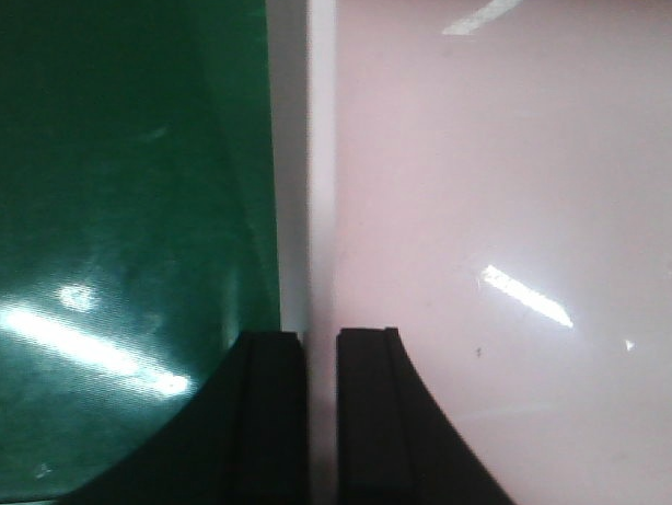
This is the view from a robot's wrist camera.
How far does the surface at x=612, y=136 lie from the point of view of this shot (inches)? 7.2 inches
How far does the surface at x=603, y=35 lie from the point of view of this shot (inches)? 6.8 inches
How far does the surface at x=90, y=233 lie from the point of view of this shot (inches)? 11.0 inches
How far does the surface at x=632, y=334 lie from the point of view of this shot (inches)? 7.9 inches
